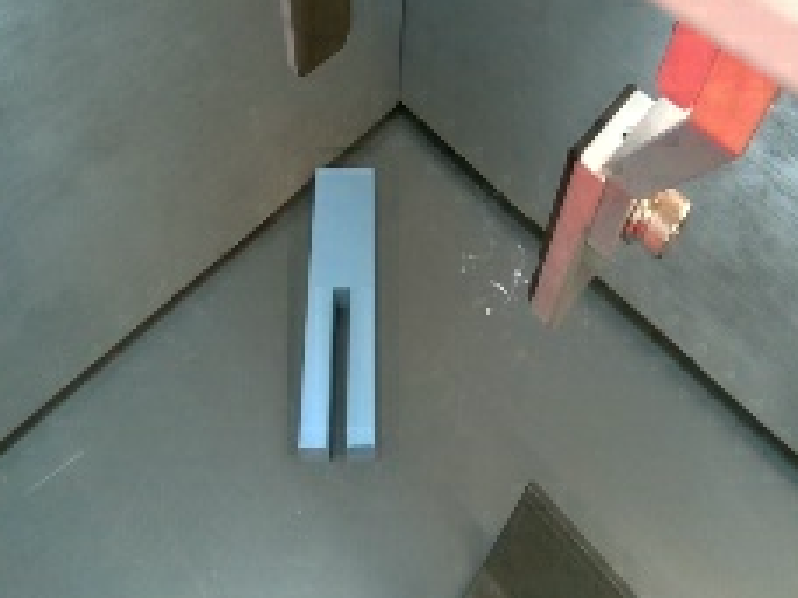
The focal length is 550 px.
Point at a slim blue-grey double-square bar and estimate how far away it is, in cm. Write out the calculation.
Pixel: (341, 264)
Edge pixels: (309, 311), (372, 311)
Apparent size = 372 - 309 = 63 px
Real size ≈ 3.6 cm
Depth = focal length * real size / apparent size = 550 * 3.6 / 63 = 31.4 cm
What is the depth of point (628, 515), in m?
0.280
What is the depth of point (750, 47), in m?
0.062
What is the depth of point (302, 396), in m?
0.292
